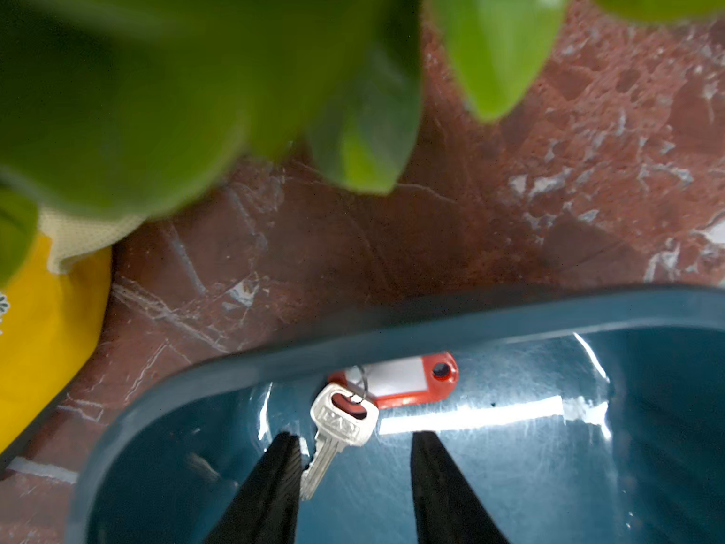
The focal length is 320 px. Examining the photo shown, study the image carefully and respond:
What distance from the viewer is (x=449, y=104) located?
107mm

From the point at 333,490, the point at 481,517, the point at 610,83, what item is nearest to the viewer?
the point at 481,517

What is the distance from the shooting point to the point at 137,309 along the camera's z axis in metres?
0.130

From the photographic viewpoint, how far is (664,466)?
0.103 meters

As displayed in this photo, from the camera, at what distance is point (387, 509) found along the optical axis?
12.9 cm

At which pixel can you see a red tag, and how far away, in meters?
[398, 380], 0.117 meters

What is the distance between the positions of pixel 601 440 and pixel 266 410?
0.411 feet

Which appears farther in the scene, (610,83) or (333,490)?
(333,490)

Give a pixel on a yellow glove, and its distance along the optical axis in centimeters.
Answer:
(3, 360), 11.6 centimeters

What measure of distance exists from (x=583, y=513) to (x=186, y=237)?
0.595 feet

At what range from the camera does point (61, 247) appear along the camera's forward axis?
0.335 feet

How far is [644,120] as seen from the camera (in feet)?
0.338

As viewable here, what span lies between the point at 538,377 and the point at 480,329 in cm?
8.1

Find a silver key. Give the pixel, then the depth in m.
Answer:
(343,429), 0.123 m

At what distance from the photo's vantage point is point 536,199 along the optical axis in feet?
0.360

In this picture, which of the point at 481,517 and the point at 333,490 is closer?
the point at 481,517

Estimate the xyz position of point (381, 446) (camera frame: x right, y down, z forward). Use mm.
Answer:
(7, 64, 125)

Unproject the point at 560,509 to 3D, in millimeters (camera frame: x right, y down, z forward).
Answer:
(75, 84, 122)

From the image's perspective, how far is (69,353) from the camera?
4.68 inches

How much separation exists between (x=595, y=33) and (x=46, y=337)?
8.34 inches
